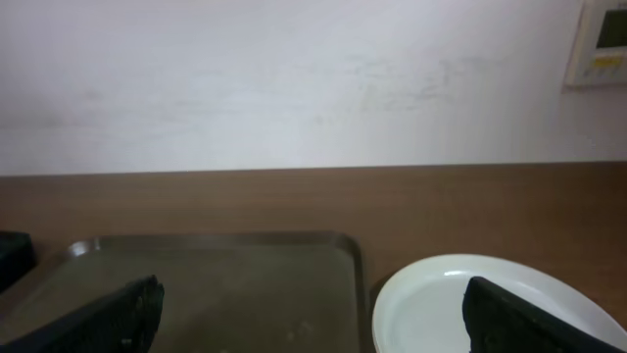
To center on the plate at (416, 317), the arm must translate right.
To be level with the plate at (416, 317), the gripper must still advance 6 in.
